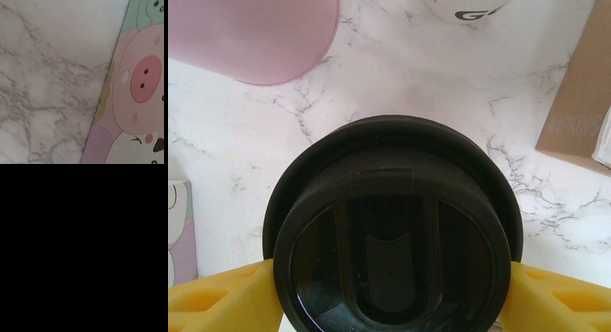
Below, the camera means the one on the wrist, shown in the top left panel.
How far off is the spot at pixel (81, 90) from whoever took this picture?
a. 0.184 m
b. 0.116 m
a
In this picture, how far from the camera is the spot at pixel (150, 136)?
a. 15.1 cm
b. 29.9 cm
a
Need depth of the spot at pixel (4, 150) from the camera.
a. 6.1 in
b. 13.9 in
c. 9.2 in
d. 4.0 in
a
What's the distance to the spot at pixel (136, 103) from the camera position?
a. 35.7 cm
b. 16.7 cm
b
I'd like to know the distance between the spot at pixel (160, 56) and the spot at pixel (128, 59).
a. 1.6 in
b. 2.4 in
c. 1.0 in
c
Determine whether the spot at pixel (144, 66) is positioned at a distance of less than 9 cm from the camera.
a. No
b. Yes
a
